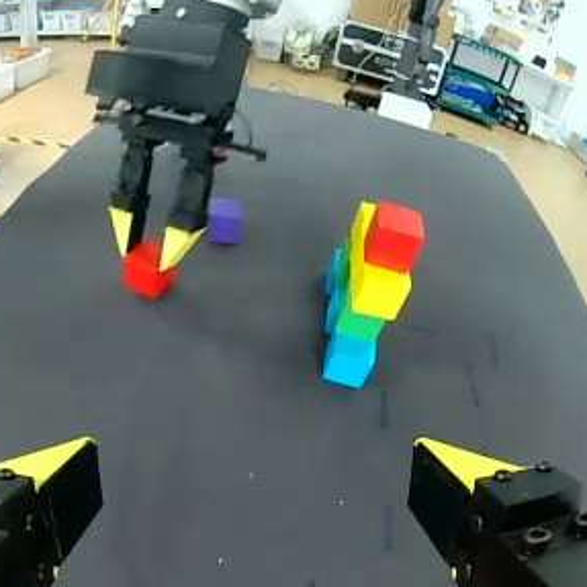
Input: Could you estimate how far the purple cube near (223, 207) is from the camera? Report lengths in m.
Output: around 0.387 m
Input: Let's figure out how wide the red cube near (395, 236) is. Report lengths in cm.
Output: around 3.5 cm
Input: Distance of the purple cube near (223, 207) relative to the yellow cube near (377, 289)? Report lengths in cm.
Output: around 18.1 cm
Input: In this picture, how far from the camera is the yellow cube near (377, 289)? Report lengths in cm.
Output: around 26.4 cm
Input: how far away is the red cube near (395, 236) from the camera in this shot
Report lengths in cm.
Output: around 25.0 cm
